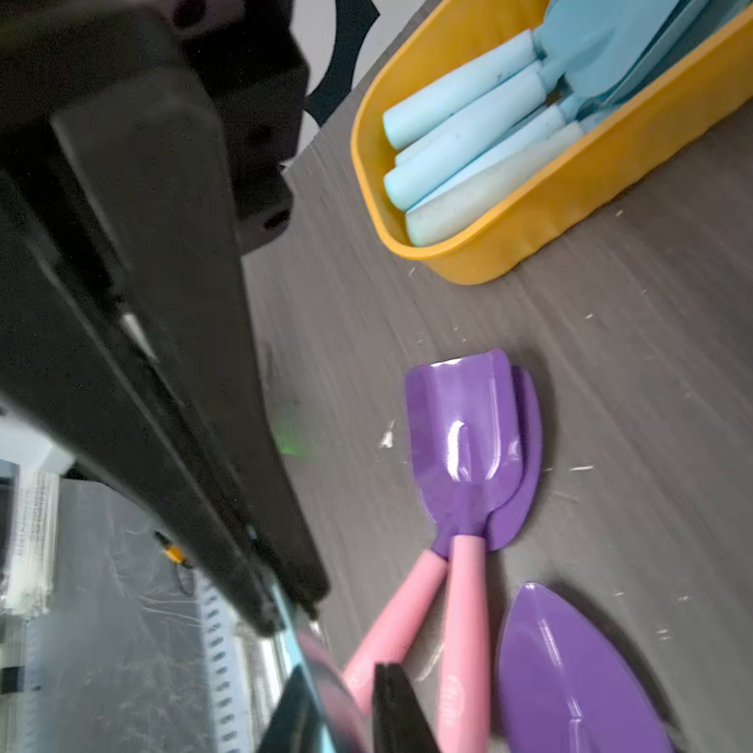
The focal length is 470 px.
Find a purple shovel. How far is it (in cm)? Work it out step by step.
Position in the image: (586, 738)
Opposite edges: (507, 741), (642, 688)
Apparent size = √((642 - 507)² + (741 - 688)²) = 145 px
Real size ≈ 7.1 cm
Distance from the camera = focal length · real size / apparent size = 470 · 7.1 / 145 = 23.0 cm
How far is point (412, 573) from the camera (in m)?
0.280
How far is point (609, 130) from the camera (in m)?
0.212
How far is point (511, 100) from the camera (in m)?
0.283
